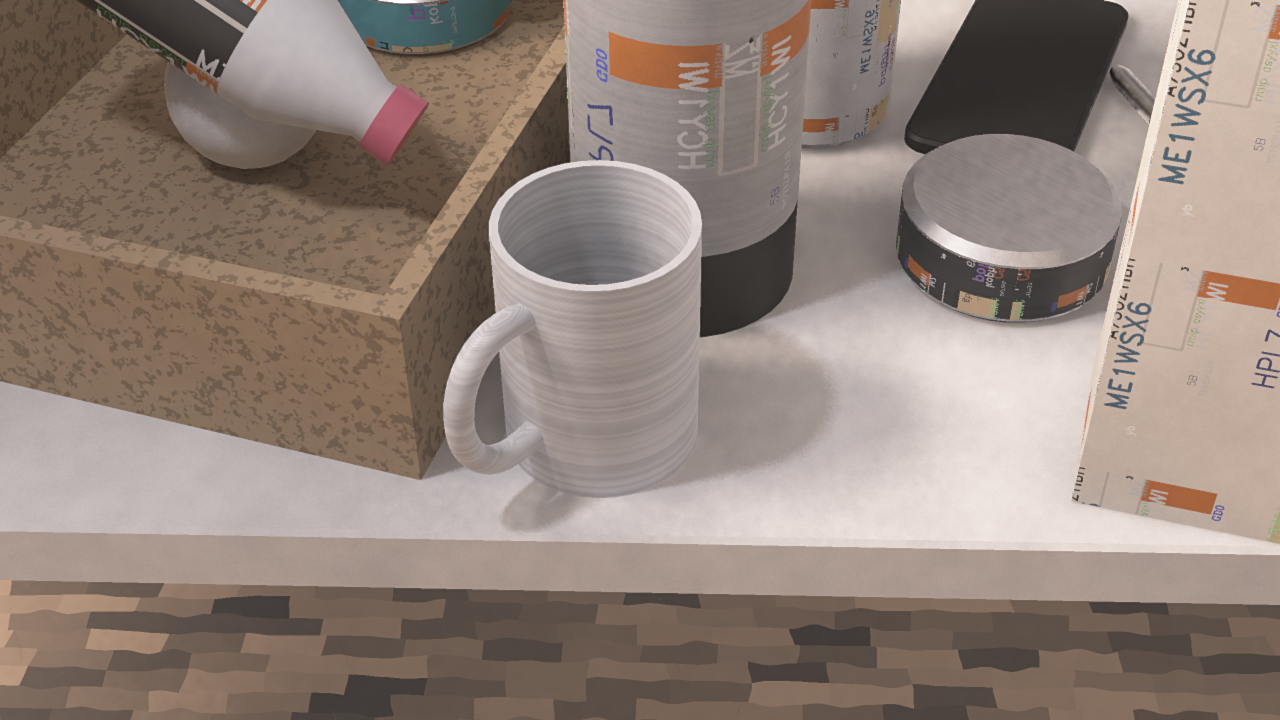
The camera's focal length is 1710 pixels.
**Could you check which is nearer to the camera, the phone seen at [1020, 72] or pixel [655, 363]?**
pixel [655, 363]

**Can you tell how far the mug seen at [588, 344] is from the camera in cm?**
about 54.9 centimeters

**By what amount is the plug seen at [1133, 91] deeper than the bottle seen at [277, 63] in cm?**
about 12.6 centimeters

**I'd like the distance from the camera to pixel [416, 561]. (Unit: cm)**
about 59.4 centimeters

**How distant is the bottle seen at [277, 63] from the phone seen at [1020, 72] in cm?**
about 33.9 centimeters

**Who's farther from the camera here, pixel [230, 429] or pixel [108, 715]?**
pixel [108, 715]

**Give the depth of pixel [599, 233] relative to the camera. (Unit: cm)**
about 60.2 centimeters

**What's the z-distance of pixel [1171, 74] from the camera in cm?**
about 47.8 centimeters

